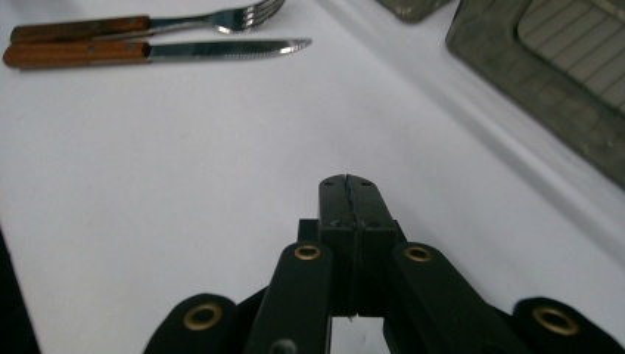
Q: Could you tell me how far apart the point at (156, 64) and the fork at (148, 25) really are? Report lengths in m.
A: They're about 0.029m apart.
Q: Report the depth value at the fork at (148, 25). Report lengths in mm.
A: 217mm from the camera.
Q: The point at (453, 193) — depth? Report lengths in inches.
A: Roughly 6.2in.
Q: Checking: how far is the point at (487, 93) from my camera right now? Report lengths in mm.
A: The point at (487, 93) sits about 178mm away.
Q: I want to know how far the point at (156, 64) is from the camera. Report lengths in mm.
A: I'd estimate 212mm.
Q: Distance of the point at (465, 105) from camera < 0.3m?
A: Yep.
